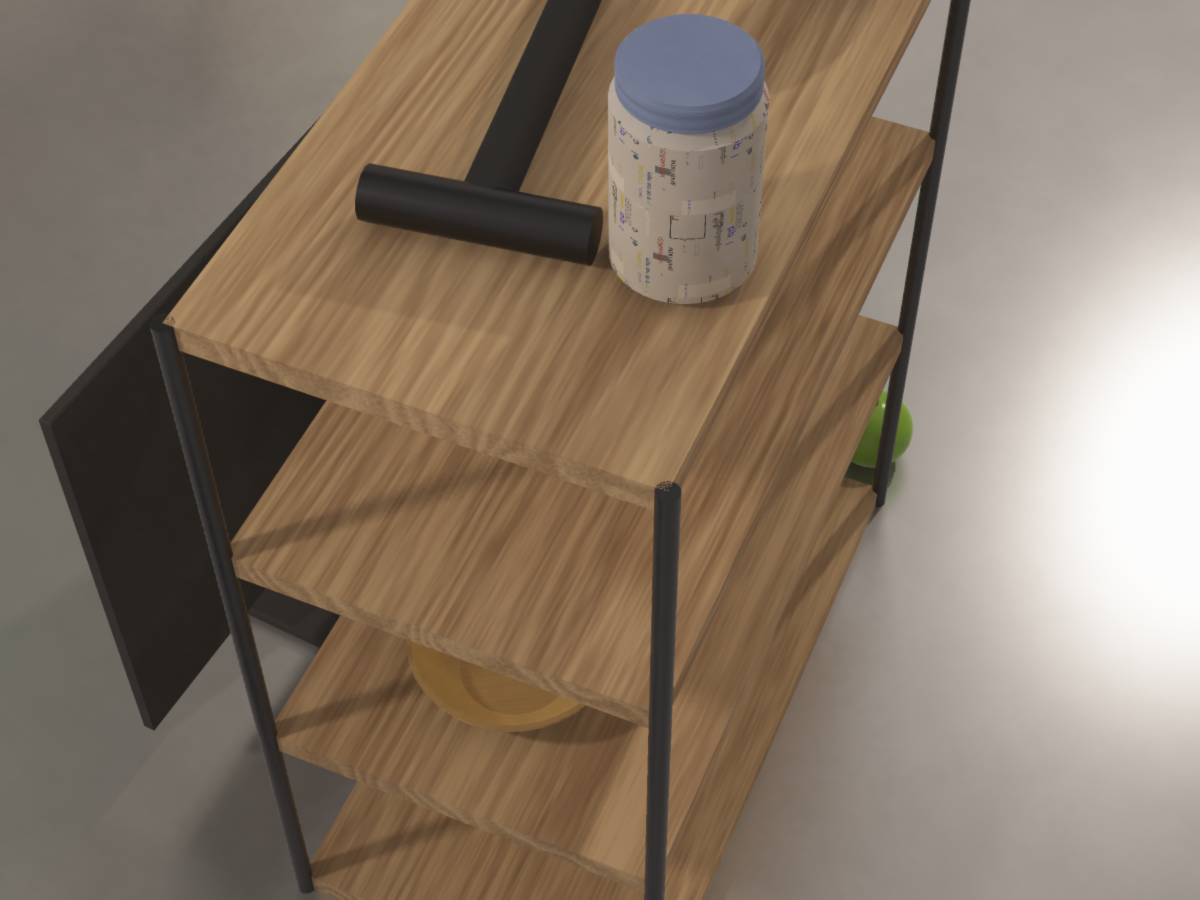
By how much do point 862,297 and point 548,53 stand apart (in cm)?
27.1

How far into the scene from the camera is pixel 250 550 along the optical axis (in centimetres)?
103.4

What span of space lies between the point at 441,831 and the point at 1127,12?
1.040 m

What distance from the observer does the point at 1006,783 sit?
1.361m

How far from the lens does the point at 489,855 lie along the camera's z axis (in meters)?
1.312

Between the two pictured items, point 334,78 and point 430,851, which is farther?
point 334,78

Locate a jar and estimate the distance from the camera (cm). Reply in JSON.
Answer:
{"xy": [686, 158], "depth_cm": 82.5}

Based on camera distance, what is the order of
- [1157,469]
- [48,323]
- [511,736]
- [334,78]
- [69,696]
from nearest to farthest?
1. [511,736]
2. [69,696]
3. [1157,469]
4. [48,323]
5. [334,78]

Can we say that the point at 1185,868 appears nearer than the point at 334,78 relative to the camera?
Yes

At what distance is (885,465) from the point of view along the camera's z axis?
57.88 inches

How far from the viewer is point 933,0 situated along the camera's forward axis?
1.883m

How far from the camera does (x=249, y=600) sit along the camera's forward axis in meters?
1.358

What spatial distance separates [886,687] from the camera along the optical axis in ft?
4.624

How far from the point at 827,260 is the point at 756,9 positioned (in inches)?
7.18

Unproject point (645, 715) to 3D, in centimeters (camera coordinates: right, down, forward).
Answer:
(2.2, 12.9, 97.7)

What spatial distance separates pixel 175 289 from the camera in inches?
44.30

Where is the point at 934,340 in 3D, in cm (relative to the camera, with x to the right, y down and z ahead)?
(26.8, -8.8, 161.5)

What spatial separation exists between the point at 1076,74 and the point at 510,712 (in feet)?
3.092
